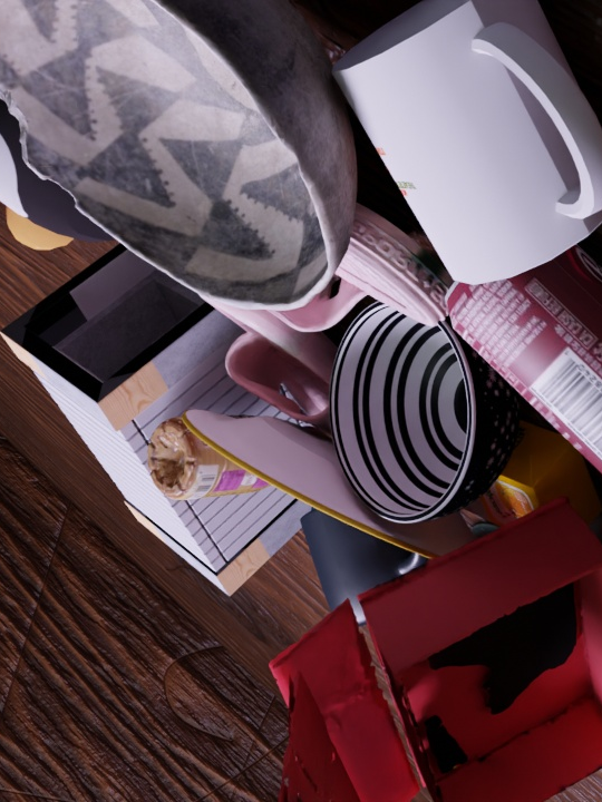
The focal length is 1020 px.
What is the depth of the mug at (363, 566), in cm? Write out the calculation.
Edge pixels: (327, 606), (426, 558)
True span ≈ 8.5 cm
Span in pixels = sqrt((426 - 327)^2 + (606 - 558)^2) = 110 px
Distance = focal length * true span / span in pixels = 1020 * 8.5 / 110 = 78.8 cm
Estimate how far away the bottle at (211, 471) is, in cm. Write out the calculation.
Edge pixels: (163, 421), (256, 491)
True span ≈ 8.9 cm
Span in pixels = sqrt((256 - 163)^2 + (491 - 421)^2) = 116 px
Distance = focal length * true span / span in pixels = 1020 * 8.9 / 116 = 78.3 cm
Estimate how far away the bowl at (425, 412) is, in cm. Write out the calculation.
Edge pixels: (389, 306), (390, 522)
True span ≈ 11.9 cm
Span in pixels = sqrt((390 - 389)^2 + (522 - 306)^2) = 216 px
Distance = focal length * true span / span in pixels = 1020 * 11.9 / 216 = 56.2 cm
